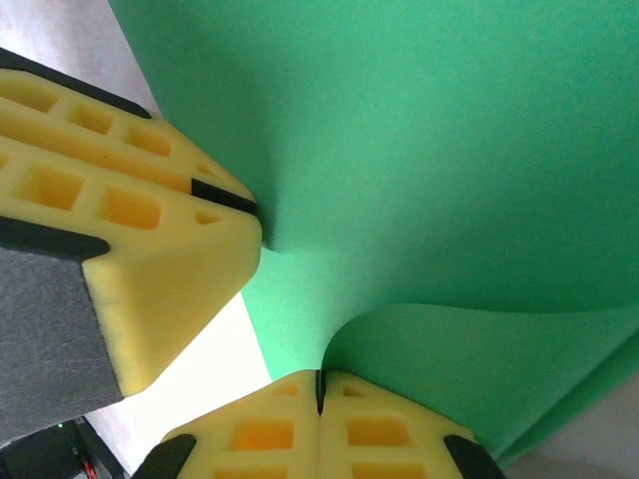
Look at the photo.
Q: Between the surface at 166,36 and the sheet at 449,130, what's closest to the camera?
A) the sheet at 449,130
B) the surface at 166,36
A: A) the sheet at 449,130
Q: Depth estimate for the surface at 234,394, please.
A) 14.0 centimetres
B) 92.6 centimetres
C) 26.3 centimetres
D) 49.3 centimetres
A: A) 14.0 centimetres
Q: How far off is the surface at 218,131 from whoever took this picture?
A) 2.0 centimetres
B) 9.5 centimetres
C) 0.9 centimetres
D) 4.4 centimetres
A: B) 9.5 centimetres
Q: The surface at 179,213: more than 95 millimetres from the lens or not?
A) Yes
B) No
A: B) No
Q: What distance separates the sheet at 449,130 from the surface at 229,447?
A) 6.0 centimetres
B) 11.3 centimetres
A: A) 6.0 centimetres
